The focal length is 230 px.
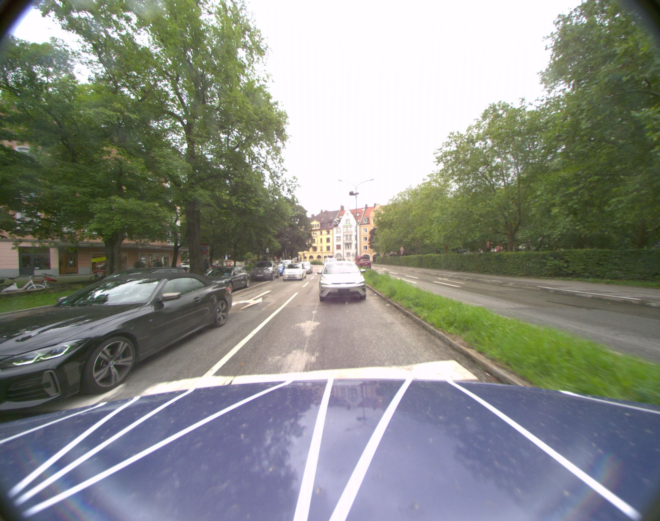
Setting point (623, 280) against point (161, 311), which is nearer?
point (161, 311)

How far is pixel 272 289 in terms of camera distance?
14.2 metres

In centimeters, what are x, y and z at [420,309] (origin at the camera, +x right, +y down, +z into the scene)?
(240, 124, 621)

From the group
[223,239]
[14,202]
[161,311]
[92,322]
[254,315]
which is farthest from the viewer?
[223,239]

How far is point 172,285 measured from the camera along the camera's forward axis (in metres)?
4.52

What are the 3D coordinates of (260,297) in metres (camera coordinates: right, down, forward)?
(-3.48, 1.67, 11.42)

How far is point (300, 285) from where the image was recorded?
16.3 metres

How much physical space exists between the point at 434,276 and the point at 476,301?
13987mm

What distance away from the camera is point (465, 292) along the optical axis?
11584 mm

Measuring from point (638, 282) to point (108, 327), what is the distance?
19.8 m

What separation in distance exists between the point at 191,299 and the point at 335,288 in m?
4.43

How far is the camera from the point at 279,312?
7777 millimetres

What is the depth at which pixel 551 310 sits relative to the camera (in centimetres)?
746

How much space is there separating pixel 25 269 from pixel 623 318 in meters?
46.1

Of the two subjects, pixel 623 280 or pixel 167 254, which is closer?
pixel 623 280

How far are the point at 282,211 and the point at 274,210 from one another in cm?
85

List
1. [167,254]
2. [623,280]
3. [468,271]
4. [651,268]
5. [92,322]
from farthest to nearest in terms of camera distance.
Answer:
[167,254] → [468,271] → [623,280] → [651,268] → [92,322]

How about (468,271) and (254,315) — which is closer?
(254,315)

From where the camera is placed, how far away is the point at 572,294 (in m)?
9.94

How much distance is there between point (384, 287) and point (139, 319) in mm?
9249

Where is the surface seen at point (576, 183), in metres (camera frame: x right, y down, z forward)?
(13.17, -4.26, 12.42)

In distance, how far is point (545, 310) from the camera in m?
7.54

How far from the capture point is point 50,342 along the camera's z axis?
2.63 metres
